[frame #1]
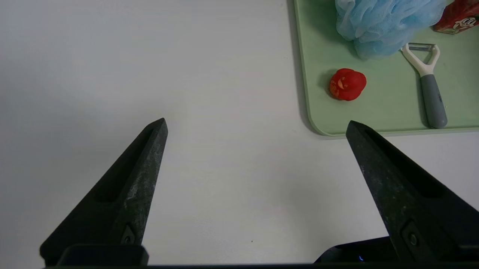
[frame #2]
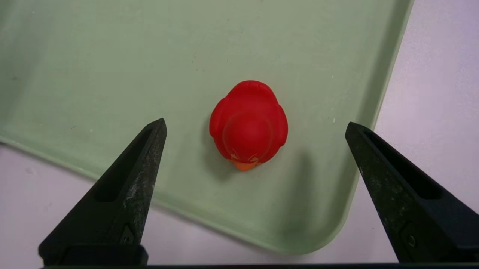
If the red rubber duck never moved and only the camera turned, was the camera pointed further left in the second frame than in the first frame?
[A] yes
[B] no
[B] no

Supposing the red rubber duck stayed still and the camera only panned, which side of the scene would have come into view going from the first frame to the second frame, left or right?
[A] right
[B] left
[A] right

